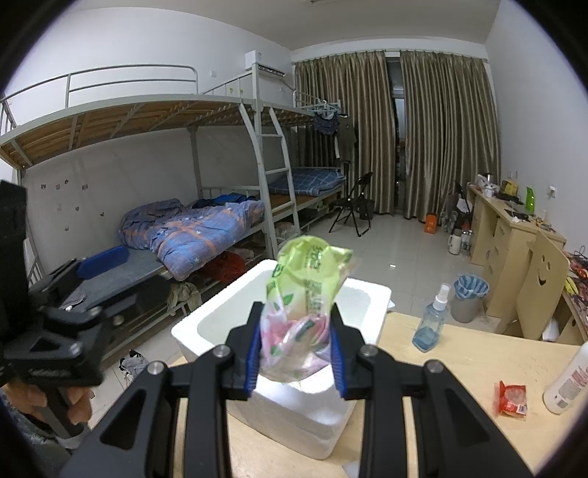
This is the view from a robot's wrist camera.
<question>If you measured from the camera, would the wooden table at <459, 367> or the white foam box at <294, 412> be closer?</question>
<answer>the white foam box</answer>
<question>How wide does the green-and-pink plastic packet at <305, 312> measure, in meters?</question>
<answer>0.030 m</answer>
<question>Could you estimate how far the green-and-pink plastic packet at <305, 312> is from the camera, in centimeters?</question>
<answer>9.6 cm</answer>
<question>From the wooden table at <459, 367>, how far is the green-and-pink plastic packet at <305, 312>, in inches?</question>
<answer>14.2 in</answer>
